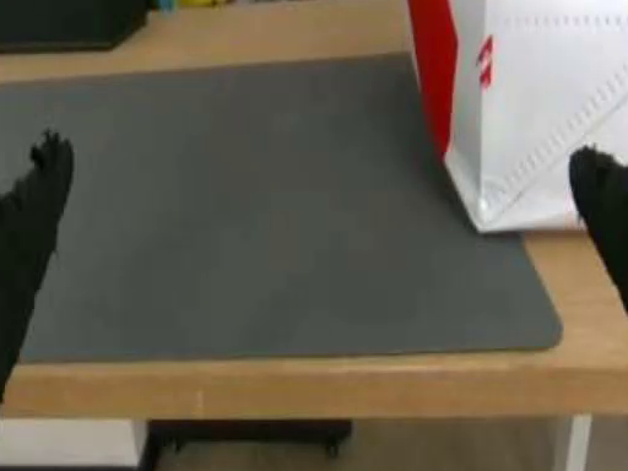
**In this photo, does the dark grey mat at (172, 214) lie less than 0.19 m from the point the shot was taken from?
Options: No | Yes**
No

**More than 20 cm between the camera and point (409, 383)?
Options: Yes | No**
Yes

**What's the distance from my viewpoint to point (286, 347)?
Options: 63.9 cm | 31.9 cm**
31.9 cm

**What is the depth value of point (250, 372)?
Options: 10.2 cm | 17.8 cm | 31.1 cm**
31.1 cm

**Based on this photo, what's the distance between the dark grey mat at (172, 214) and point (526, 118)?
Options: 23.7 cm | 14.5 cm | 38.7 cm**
23.7 cm

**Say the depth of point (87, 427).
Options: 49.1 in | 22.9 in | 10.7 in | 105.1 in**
49.1 in

